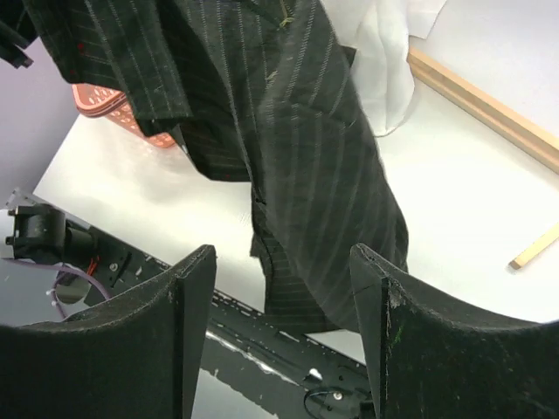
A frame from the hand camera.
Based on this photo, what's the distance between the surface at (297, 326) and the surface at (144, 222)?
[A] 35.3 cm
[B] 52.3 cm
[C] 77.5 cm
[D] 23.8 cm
[A]
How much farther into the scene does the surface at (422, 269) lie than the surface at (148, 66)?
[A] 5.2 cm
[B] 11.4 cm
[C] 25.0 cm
[C]
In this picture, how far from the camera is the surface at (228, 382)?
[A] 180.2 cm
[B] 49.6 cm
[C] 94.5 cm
[B]
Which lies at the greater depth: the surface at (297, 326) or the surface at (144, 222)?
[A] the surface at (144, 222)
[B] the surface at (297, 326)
[A]
